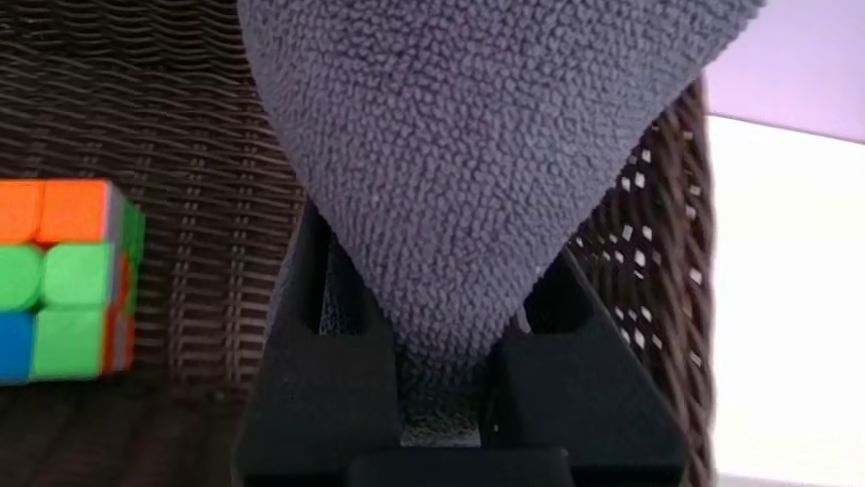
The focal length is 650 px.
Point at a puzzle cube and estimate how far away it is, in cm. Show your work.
Pixel: (21, 250)
Endpoints: (12, 180), (14, 383)
Span in pixels = √((14 − 12)² + (383 − 180)²) = 203 px
Real span ≈ 5.6 cm
Distance = focal length × real span ÷ span in pixels = 650 × 5.6 ÷ 203 = 17.9 cm
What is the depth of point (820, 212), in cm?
31.4
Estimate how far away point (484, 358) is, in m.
0.09
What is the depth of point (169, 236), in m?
0.25
